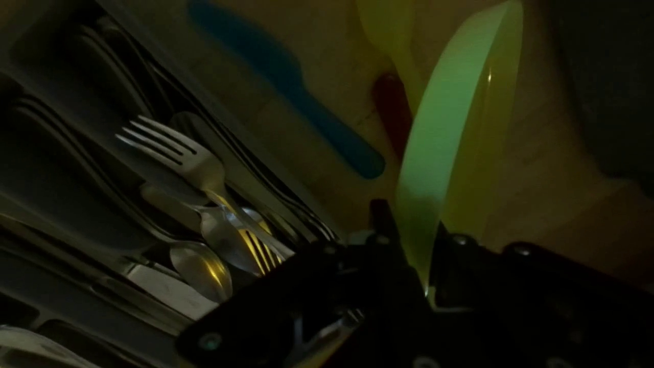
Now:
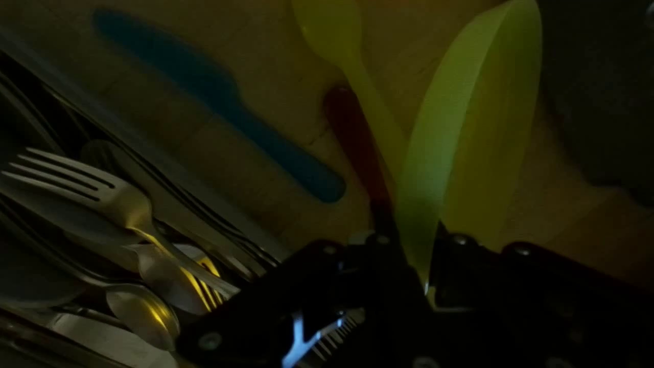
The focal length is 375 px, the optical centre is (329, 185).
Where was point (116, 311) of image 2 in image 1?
[177, 265]
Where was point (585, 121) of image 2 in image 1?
[605, 115]
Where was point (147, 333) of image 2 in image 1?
[202, 287]
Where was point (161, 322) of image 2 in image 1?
[216, 277]
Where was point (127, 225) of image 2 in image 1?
[203, 187]
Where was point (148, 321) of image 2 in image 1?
[204, 276]
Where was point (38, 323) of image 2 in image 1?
[115, 270]
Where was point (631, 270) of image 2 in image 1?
[637, 258]
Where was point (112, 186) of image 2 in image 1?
[194, 152]
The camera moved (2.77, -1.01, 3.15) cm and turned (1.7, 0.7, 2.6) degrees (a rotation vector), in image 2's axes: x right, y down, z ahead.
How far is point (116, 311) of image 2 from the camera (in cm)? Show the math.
Match in image 1: (177, 265)
Lens distortion: small
With the camera's turn undone = (177, 265) rotated by (-1.7, -0.7, -2.6) degrees = (175, 284)
Parallax in x = 175 - 116 = 59 px
Pixels from centre = 175 - 329 = -154 px
Depth = (focal length × move right - pixels from centre × move ahead) / parallax = (375 × 2.77 - (-154) × 3.15) / 59 = (1038.75 - (-485.1)) / 59 = 1523.85 / 59 = 25.8 cm
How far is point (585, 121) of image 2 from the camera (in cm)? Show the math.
Match in image 1: (605, 115)
Lens distortion: small
With the camera's turn undone = (605, 115) rotated by (-1.7, -0.7, -2.6) degrees = (593, 115)
Parallax in x = 593 - 585 = 8 px, too small to triangulate
Estimated depth ≈ 25.8 cm
